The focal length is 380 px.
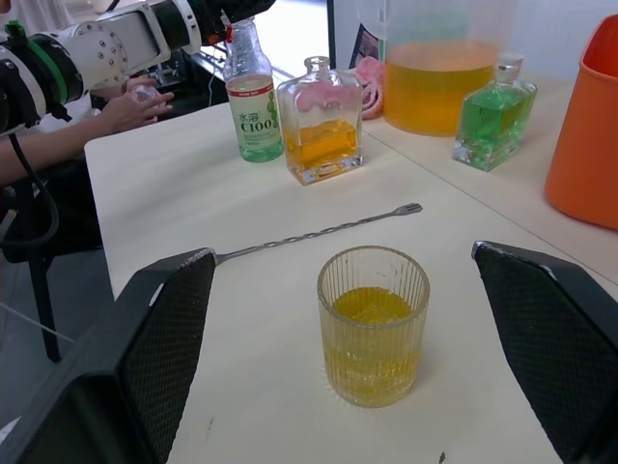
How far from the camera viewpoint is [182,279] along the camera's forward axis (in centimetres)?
7.7

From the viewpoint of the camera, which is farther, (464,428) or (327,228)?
(327,228)

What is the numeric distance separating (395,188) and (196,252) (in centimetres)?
41.0

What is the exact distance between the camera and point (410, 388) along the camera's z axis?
0.28 meters

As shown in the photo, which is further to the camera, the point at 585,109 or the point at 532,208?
the point at 532,208

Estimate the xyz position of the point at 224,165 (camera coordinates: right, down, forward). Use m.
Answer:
(-0.118, -0.090, 0.540)

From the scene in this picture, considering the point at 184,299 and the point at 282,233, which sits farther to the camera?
the point at 282,233

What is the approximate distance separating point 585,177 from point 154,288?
0.42m

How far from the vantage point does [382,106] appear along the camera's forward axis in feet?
2.02

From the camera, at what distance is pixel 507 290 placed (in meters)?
0.09

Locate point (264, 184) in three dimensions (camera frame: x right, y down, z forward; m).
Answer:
(-0.057, -0.059, 0.498)

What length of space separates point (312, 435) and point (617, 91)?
1.202ft

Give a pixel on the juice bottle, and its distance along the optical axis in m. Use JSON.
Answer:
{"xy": [249, 92], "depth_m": 0.483}

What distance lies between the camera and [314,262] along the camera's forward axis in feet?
1.24

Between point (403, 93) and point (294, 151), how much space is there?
0.21 m

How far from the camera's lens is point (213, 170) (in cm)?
53.2

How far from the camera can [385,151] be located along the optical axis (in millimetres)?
545

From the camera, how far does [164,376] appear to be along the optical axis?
7.0 centimetres
